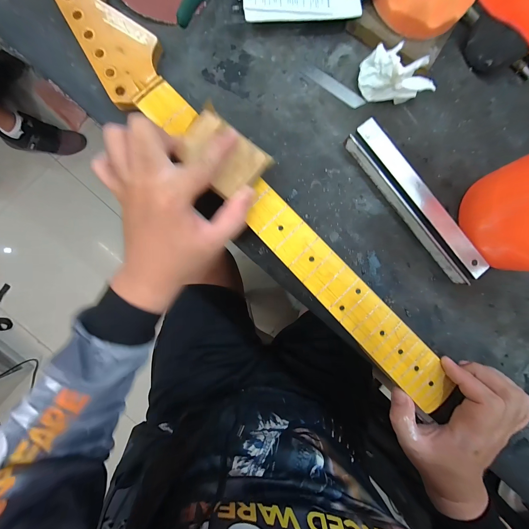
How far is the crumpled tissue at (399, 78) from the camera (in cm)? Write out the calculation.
Endpoints: (357, 86), (435, 86)
True span: about 9.3 cm
Apparent span = 435 - 357 = 78 px
Focal length: about 220 px
Depth = focal length * true span / apparent span = 220 * 9.3 / 78 = 26.2 cm
